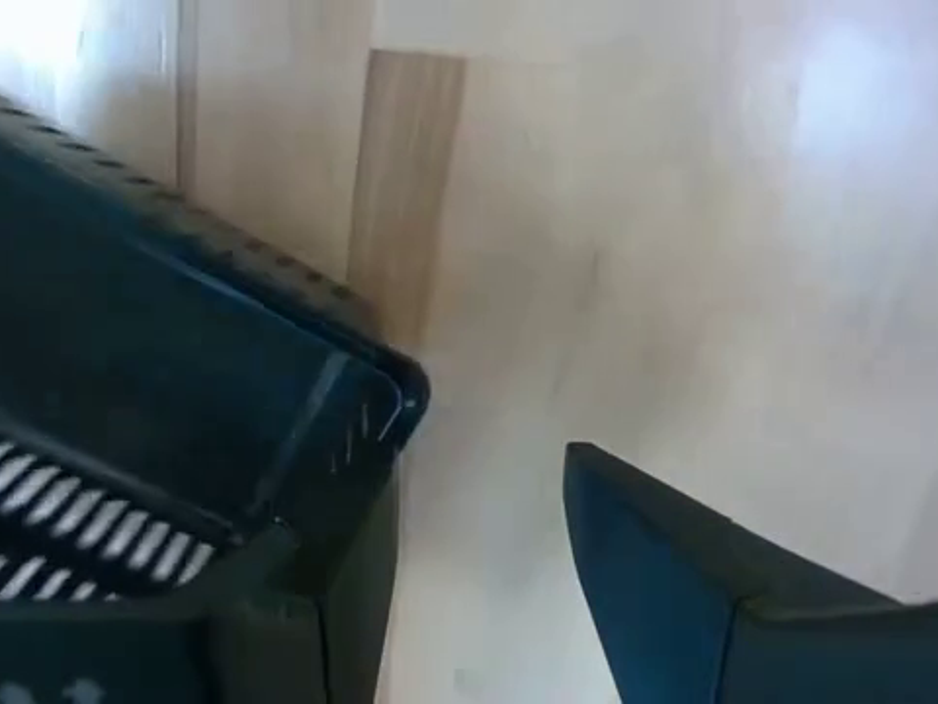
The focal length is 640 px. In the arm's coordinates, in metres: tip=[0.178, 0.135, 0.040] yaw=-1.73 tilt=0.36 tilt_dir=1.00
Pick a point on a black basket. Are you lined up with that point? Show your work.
Black basket: at (104, 394)
Going straight down, the gripper lands at: (535, 395)
Gap right in the picture ≈ -0.119 m
Gap up in the picture ≈ -0.005 m
Picture right, in the arm's axes = (cos(yaw), sin(yaw)) = (cos(-1.73), sin(-1.73)) = (-0.159, -0.987)
Picture up, in the arm's axes = (-sin(yaw), cos(yaw)) = (0.987, -0.159)
Move = gap right × picture right + gap up × picture up = -0.119 × (-0.159, -0.987) + (-0.005) × (0.987, -0.159) = (0.014, 0.118) m
New position = tip + move = (0.178, 0.135) + (0.014, 0.118) = (0.192, 0.253) m
Distance to move = √(0.014² + 0.118²) = 0.119 m
Lined up (within 0.02 m)? 0.119 ≥ 0.02, so no
